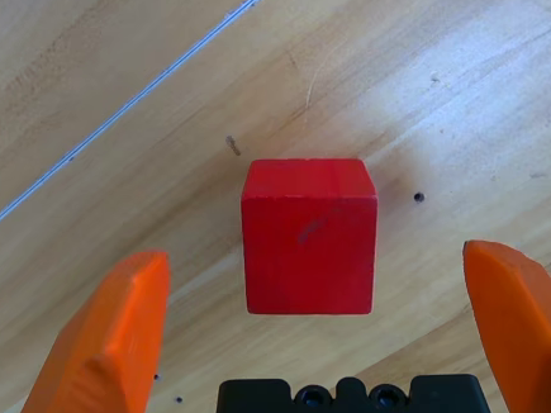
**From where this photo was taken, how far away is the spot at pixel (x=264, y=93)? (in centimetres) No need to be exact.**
Around 17 centimetres

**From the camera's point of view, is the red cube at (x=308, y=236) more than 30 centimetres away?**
No

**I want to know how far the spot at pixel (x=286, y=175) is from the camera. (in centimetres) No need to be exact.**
Around 16 centimetres

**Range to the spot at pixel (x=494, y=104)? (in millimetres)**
Around 173 millimetres

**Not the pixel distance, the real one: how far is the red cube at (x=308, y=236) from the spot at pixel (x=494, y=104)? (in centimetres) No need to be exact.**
Around 8 centimetres

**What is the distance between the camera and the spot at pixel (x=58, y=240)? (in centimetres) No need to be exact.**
Around 20 centimetres

